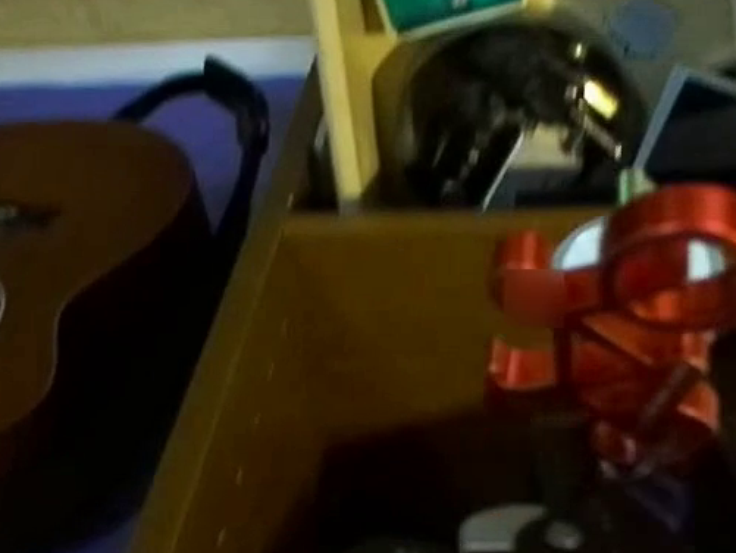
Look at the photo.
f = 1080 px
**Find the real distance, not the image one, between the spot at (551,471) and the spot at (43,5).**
About 167.3 centimeters

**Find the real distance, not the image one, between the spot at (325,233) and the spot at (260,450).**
About 10.9 centimeters

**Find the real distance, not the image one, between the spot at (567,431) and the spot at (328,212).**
About 40.9 centimeters

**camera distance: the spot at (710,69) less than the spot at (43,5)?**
Yes

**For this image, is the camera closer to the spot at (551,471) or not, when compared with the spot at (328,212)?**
Yes

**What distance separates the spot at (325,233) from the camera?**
About 50.9 centimeters

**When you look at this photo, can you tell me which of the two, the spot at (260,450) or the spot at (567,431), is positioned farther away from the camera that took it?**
The spot at (260,450)

